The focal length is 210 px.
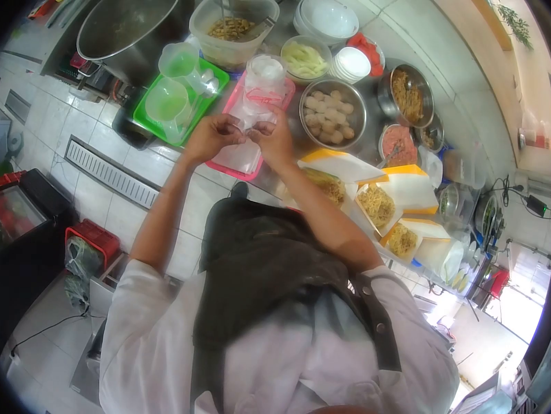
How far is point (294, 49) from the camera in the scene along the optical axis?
41.3cm

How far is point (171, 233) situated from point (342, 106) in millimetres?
537

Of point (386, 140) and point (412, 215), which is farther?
point (412, 215)

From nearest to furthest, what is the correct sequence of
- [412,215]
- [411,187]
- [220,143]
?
[220,143] → [411,187] → [412,215]

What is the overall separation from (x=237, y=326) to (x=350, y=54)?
60.4cm

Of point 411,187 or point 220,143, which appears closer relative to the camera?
point 220,143

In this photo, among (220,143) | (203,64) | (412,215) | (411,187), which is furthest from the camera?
(412,215)

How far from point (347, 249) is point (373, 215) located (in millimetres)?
351

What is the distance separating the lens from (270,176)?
23.58 inches

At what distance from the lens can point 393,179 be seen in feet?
1.950

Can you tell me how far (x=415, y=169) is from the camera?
48.1 centimetres

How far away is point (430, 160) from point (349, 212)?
1.193ft

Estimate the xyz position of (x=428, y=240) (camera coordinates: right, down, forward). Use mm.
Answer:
(629, 139, 697)

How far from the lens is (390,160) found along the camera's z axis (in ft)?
1.884

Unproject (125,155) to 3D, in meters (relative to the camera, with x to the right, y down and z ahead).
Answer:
(-1.149, -0.391, 1.278)

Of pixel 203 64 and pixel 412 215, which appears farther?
pixel 412 215

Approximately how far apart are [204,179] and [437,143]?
1376 mm

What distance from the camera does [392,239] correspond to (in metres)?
0.712

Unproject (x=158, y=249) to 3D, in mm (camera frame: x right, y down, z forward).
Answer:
(-232, 82, 365)

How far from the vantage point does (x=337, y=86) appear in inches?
20.56

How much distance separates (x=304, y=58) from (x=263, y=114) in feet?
0.614

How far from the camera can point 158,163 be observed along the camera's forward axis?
1.260 metres

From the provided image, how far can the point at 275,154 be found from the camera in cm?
41.0
